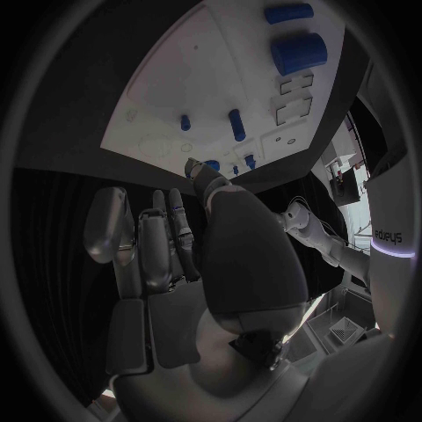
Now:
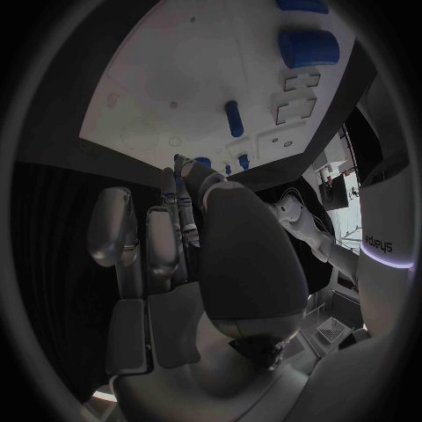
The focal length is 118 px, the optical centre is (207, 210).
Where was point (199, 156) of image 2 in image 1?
[208, 160]
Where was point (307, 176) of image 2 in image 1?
[316, 171]
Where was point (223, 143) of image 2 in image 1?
[230, 146]
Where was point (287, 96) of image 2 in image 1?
[284, 98]
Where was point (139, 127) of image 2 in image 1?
[154, 136]
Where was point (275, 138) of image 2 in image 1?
[278, 137]
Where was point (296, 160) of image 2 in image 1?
[302, 156]
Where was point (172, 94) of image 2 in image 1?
[183, 109]
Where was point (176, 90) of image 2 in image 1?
[186, 105]
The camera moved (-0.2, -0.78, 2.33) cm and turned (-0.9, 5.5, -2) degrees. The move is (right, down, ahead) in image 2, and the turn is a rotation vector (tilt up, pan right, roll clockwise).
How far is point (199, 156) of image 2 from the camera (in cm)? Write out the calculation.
Match in image 1: (208, 160)
Lens distortion: too large to triangulate
Depth ≈ 25.8 cm
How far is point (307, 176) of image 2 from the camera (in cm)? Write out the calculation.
Match in image 1: (316, 171)
Lens distortion: too large to triangulate
Depth ≈ 117.6 cm
